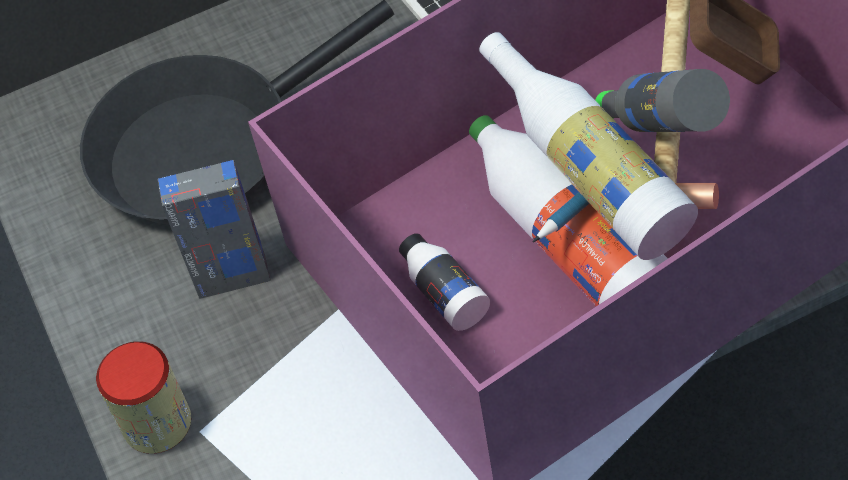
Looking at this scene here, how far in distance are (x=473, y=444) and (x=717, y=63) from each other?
601mm

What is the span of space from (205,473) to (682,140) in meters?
0.648

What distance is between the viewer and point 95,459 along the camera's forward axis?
2824 mm

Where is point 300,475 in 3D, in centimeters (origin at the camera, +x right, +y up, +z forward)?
(-12.6, -24.0, 173.8)

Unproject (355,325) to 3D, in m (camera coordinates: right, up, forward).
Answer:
(-0.073, -0.091, 1.819)

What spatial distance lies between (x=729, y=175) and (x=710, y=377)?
37.43 inches

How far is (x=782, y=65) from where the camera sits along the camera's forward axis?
197.2 centimetres

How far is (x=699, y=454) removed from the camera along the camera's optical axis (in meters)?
2.708

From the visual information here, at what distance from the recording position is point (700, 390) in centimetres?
277.3

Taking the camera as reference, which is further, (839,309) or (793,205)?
(839,309)

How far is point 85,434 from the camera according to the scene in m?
2.853

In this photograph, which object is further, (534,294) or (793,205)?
(534,294)

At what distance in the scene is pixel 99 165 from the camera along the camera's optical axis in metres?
1.975

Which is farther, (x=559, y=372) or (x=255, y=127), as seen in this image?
(x=255, y=127)

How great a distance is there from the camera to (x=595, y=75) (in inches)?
78.49

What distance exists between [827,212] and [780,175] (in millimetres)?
184

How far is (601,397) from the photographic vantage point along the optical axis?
5.508ft
